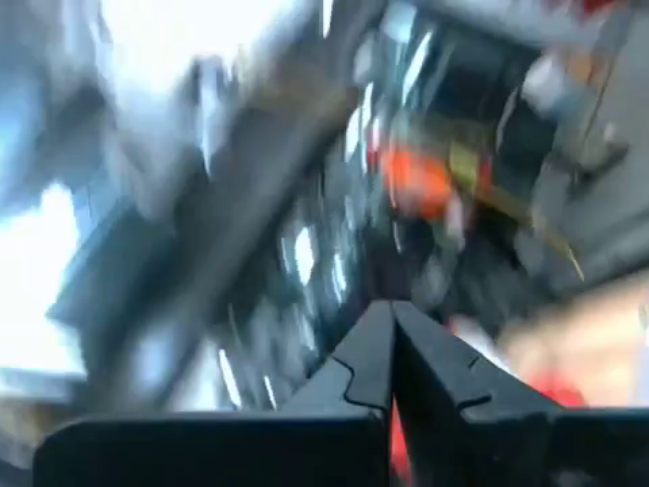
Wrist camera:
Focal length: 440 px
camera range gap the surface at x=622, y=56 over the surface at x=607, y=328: 2.76 m
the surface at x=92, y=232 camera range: 3.16 m
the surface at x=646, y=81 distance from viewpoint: 2.94 m
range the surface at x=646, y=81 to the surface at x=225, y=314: 3.50 m
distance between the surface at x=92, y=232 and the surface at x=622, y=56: 4.21 m
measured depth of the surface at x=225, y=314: 3.40 m
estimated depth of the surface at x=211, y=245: 3.44 m
